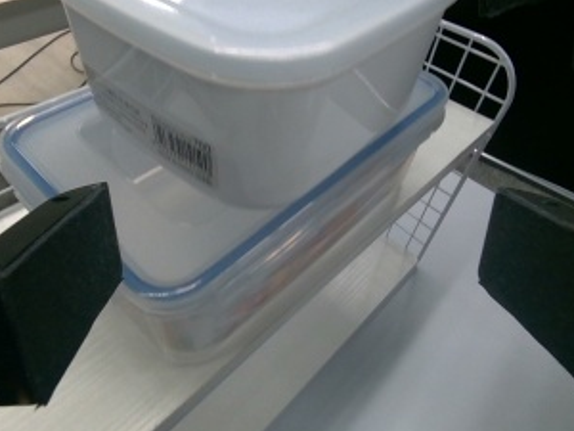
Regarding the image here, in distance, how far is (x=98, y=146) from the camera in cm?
17.4

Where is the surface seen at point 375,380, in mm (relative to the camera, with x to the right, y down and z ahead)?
(83, 153, 390)

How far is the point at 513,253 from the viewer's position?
0.089 m

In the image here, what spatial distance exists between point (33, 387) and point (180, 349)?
0.344ft

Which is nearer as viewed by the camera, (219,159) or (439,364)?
(219,159)

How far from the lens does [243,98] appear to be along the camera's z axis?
0.116 meters

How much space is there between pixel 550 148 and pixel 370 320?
1.104 m

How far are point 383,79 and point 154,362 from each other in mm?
152

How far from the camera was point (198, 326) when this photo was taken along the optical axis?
0.159 meters

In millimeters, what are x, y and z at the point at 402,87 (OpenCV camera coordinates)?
(51, -57, 186)

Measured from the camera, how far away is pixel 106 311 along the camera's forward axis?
0.192m

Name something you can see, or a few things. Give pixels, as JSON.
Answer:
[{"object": "white wire rail", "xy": [462, 90]}, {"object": "tub", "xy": [249, 90]}]

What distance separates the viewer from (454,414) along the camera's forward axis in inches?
14.83

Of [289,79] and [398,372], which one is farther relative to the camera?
[398,372]

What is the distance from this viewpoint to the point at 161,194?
0.158m

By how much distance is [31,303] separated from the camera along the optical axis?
0.213ft

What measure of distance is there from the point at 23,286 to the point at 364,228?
19.7 cm

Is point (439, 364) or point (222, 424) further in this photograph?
point (439, 364)
